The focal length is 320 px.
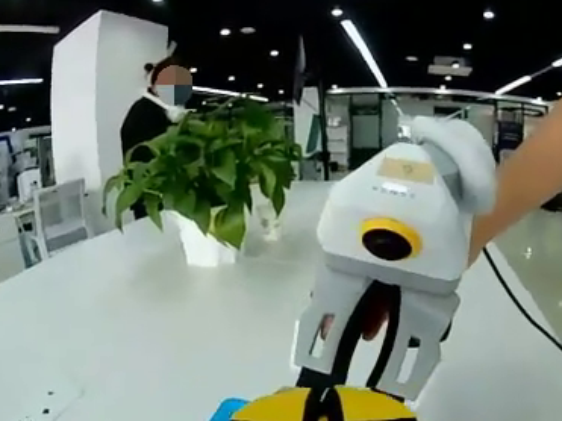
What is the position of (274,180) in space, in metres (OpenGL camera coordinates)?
(-0.011, 0.053, -0.573)

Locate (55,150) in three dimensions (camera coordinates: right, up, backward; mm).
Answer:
(-2577, 741, -2933)

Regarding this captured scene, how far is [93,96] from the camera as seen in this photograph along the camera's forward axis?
2.547 metres

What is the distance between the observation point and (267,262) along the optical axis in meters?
0.649

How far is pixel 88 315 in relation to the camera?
0.463 meters

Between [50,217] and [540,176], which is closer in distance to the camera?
[540,176]

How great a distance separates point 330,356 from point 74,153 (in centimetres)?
347.7

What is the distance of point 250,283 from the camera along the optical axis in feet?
1.825

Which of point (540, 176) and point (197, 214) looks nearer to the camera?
point (540, 176)

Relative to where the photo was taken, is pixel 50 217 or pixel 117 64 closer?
pixel 50 217

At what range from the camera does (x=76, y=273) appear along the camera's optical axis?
662mm

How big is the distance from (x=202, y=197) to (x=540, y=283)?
2.706 m

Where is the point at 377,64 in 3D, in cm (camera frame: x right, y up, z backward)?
(159.5, 258.0, -497.1)

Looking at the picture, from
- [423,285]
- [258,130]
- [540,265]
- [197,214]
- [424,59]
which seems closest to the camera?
[423,285]

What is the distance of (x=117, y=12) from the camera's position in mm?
2600

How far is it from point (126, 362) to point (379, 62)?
5.688 meters

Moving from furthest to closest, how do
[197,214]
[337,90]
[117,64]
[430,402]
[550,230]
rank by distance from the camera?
1. [337,90]
2. [550,230]
3. [117,64]
4. [197,214]
5. [430,402]

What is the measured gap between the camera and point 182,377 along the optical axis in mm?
320

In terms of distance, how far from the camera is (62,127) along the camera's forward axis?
9.212ft

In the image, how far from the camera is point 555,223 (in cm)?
335.7

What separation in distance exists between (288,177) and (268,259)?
183mm

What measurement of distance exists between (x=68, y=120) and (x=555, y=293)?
476.3cm

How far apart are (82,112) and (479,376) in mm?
3452
